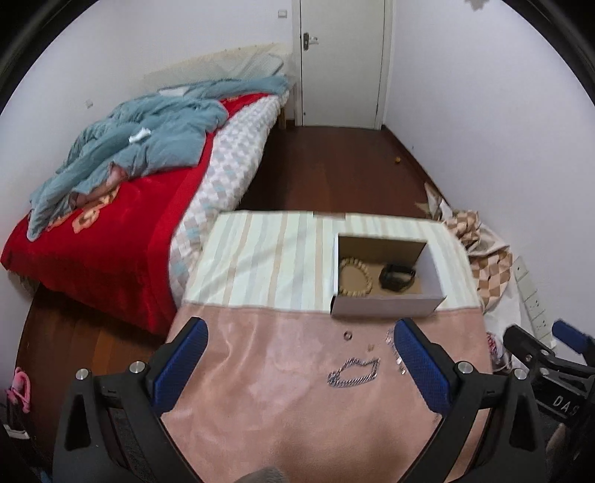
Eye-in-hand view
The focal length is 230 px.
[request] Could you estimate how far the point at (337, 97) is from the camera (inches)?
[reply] It's roughly 72.7 in from the lens.
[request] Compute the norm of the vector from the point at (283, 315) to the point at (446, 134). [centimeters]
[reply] It comes to 140.1 cm.
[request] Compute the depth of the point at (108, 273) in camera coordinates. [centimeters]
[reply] Roughly 40.5 cm from the viewpoint.
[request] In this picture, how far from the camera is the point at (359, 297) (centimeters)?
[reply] Maybe 30.0 cm.
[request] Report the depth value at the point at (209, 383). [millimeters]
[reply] That's 274 mm.
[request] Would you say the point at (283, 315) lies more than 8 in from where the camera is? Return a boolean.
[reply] true
